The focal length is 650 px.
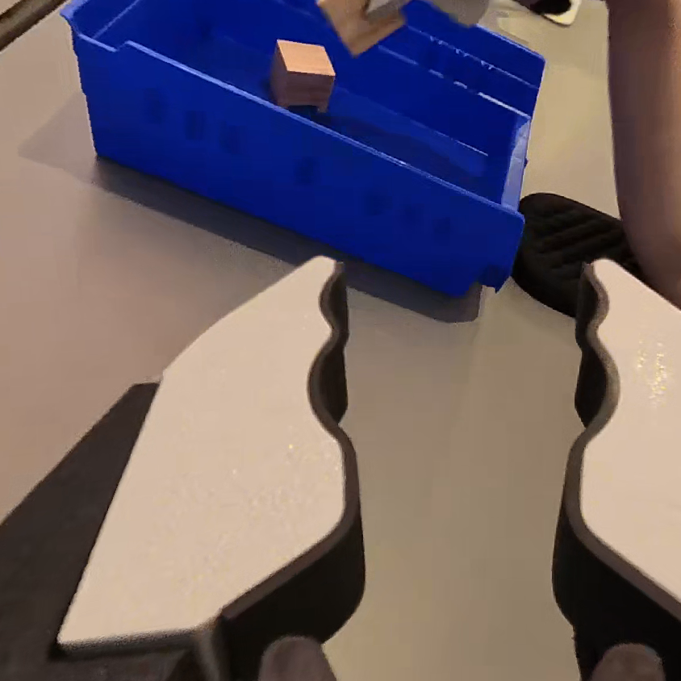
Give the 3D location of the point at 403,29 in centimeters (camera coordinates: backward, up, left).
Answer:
(-52.0, 25.9, -6.0)

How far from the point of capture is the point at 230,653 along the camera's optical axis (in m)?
0.069

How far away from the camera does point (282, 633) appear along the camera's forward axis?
0.237ft

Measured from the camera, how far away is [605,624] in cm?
6.9

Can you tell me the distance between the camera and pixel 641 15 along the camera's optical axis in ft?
1.230

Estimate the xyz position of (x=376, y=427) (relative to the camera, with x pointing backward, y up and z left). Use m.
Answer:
(-0.396, -0.050, -0.030)

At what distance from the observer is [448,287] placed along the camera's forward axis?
45.8cm

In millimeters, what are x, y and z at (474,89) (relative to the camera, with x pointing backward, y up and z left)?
(-537, 220, -124)

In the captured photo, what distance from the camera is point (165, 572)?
2.88 inches

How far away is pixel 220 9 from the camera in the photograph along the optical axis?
0.554 meters

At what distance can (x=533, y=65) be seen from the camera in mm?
511

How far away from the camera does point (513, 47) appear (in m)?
0.505
